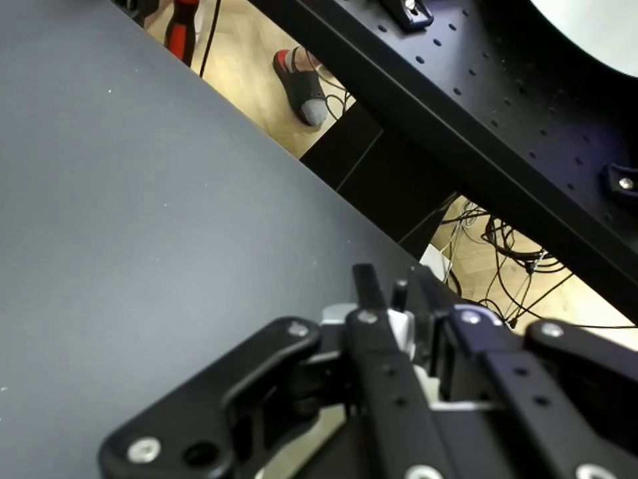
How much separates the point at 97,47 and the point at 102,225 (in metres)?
0.125

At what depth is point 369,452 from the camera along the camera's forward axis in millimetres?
80

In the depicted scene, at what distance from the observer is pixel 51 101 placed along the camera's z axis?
0.863ft

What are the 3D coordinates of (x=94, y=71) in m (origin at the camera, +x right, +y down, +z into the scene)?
(-0.132, -0.099, 0.284)

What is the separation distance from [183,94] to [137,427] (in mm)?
253

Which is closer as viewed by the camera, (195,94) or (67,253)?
(67,253)

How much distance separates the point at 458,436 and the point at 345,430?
20mm

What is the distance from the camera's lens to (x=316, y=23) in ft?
1.013

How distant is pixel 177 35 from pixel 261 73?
109.1 cm

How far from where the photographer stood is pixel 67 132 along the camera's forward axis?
25.7cm

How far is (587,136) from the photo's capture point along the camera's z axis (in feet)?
1.126

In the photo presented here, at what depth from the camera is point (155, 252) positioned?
244mm

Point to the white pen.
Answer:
(401, 329)

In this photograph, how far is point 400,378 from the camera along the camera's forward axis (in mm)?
95

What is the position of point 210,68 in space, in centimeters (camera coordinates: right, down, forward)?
(-31.5, -49.6, 140.6)

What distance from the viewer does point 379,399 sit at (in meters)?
0.089

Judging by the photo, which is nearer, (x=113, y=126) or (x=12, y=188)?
(x=12, y=188)

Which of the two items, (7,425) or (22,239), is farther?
(22,239)
